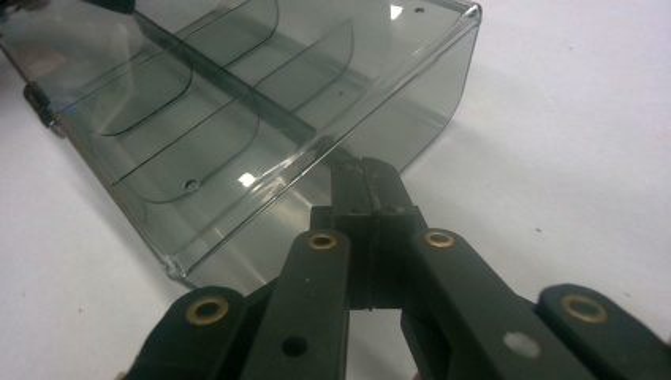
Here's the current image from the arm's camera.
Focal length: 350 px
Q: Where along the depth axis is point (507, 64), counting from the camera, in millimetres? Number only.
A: 167
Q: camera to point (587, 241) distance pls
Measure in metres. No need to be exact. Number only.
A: 0.11
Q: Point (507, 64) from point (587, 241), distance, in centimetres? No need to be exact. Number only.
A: 10
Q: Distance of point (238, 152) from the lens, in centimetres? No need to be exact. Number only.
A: 15
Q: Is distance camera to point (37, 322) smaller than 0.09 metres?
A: no
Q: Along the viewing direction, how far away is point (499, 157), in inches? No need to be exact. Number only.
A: 5
